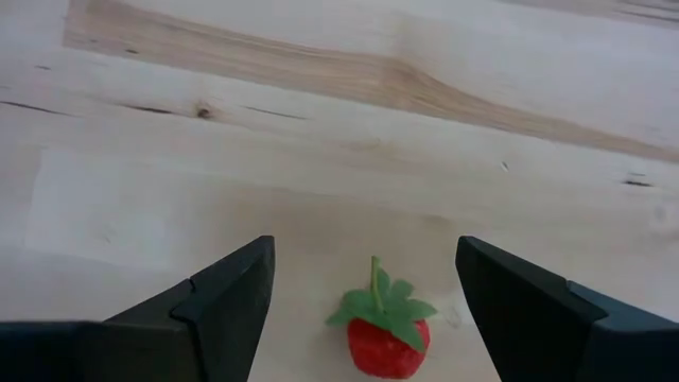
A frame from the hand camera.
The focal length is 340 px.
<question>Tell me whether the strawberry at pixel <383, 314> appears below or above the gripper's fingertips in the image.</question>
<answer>below</answer>
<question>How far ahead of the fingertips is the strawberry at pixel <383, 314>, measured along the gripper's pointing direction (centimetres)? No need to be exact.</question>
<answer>1 centimetre</answer>
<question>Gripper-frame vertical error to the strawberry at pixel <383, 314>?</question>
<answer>down 3.3 centimetres</answer>
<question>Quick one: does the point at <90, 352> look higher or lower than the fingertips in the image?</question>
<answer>lower</answer>
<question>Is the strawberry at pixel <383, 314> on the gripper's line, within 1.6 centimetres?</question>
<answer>no</answer>
